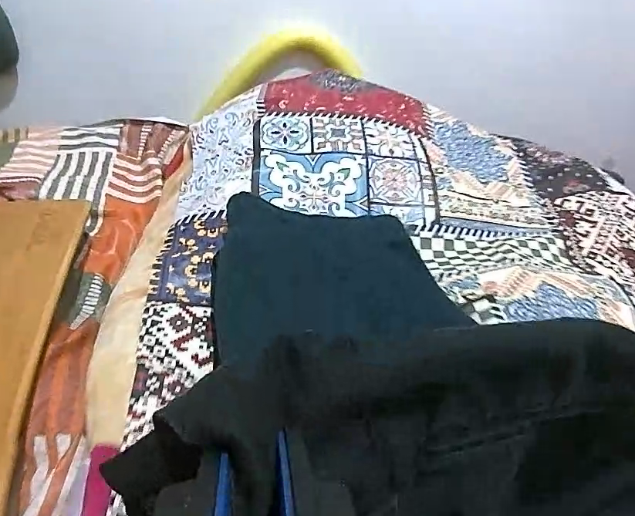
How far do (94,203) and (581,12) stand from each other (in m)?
1.585

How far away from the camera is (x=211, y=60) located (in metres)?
1.292

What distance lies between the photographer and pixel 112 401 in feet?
1.023

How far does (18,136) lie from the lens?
0.738 m

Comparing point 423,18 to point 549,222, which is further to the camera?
point 423,18

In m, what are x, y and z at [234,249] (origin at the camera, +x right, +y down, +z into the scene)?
(-0.076, -0.008, 0.430)

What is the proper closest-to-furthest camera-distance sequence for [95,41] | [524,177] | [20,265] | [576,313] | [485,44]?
[576,313], [20,265], [524,177], [95,41], [485,44]

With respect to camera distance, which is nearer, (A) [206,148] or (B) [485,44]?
(A) [206,148]

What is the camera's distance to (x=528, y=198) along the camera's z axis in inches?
24.30

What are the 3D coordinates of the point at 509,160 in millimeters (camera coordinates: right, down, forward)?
(291, -152, 667)

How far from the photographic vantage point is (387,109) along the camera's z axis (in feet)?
2.159

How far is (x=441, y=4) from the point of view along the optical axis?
1.258m

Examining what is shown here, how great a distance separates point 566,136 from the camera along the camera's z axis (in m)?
1.592

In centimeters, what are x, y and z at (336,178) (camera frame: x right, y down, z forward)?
(2.3, -9.6, 56.6)

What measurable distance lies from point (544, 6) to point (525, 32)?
0.399 ft

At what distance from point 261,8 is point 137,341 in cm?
115.3

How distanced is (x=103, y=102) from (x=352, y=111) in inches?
39.68

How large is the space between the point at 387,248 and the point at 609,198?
0.400 m

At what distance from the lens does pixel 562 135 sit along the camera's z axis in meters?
1.589

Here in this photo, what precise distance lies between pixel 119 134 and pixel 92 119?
693mm

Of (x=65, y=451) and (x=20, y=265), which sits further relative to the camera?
(x=20, y=265)

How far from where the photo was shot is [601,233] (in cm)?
55.7

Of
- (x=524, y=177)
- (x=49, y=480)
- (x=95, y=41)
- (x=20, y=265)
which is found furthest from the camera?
(x=95, y=41)
